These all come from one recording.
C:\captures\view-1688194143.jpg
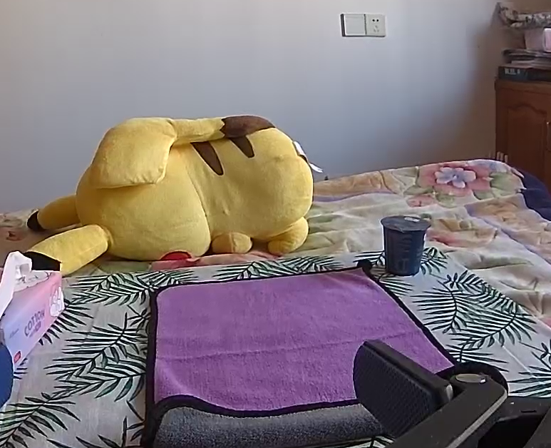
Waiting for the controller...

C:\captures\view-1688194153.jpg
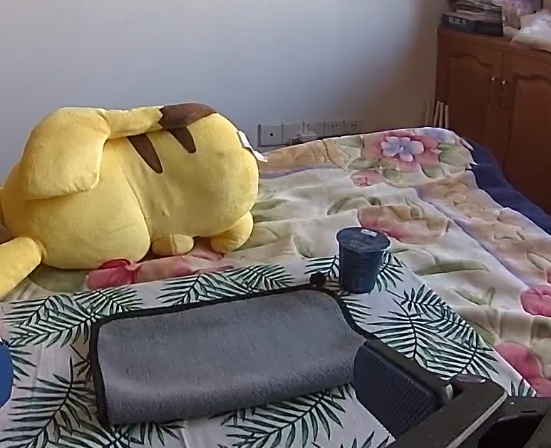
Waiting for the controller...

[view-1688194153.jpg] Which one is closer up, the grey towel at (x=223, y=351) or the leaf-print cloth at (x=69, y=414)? leaf-print cloth
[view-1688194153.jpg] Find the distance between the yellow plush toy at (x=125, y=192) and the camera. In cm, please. 71.7
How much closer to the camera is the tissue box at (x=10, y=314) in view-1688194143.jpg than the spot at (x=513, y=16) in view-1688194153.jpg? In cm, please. 116.6
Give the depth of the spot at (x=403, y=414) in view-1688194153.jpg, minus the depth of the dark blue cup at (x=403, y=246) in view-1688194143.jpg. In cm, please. -56.8
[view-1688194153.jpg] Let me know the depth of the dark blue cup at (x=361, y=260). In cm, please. 64.9
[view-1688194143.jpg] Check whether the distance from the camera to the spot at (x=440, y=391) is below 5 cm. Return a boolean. false
